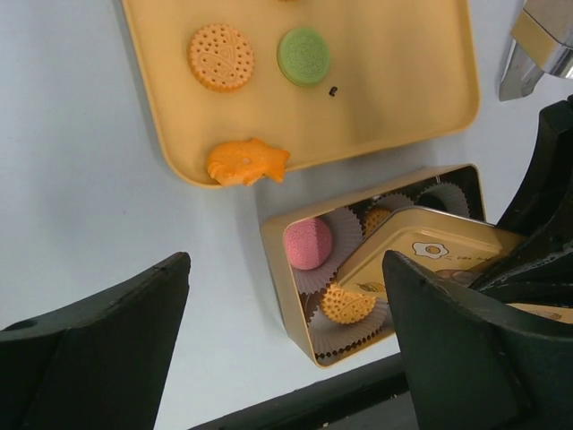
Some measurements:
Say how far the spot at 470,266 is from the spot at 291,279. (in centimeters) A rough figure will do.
~11 centimeters.
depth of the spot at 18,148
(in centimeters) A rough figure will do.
~22 centimeters.
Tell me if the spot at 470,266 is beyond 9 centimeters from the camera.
Yes.
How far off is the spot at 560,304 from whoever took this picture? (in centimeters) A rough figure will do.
~19 centimeters.
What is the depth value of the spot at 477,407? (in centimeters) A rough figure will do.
~8 centimeters.
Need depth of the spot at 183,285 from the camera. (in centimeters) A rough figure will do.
~14 centimeters.
